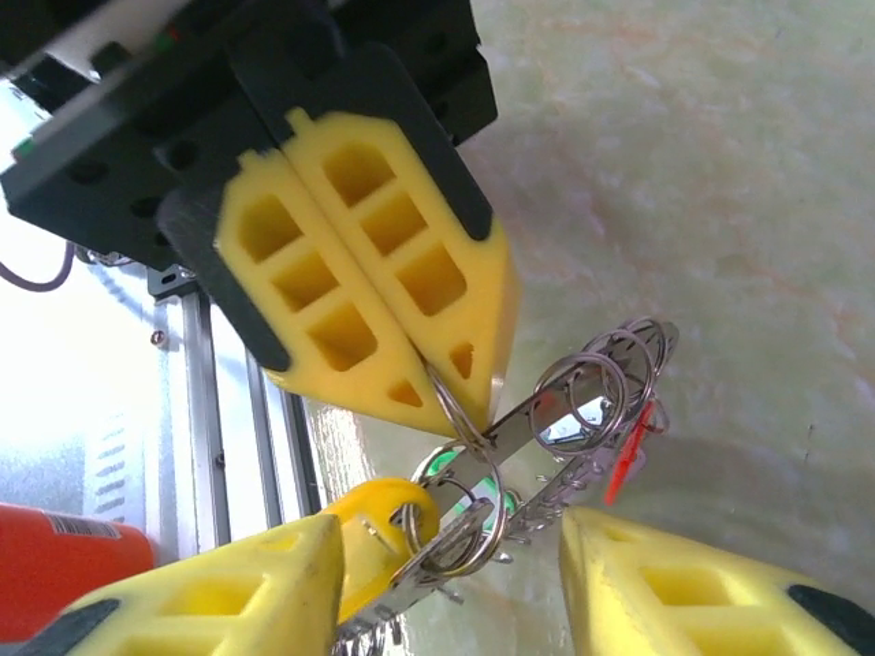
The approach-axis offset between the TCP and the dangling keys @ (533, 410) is 0.024 meters.
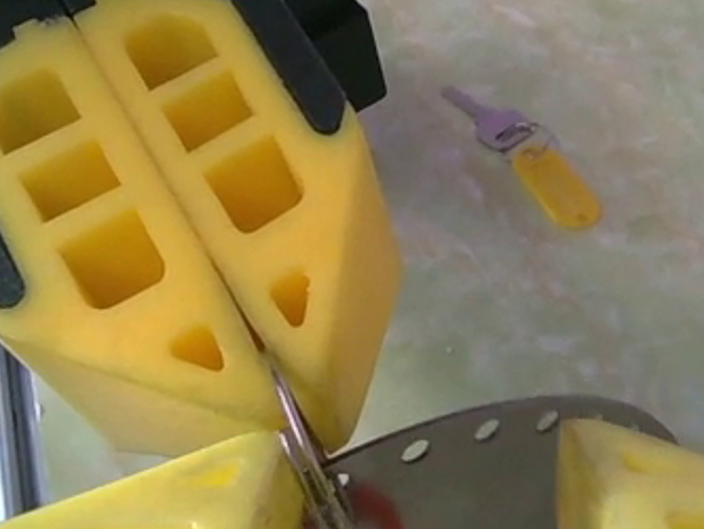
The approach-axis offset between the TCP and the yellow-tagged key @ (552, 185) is 0.244 meters.
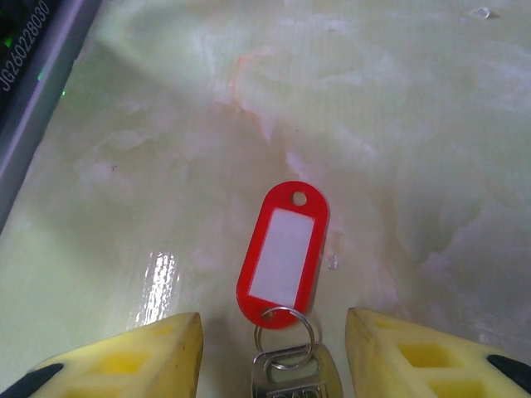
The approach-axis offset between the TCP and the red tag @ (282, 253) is 0.016 meters.
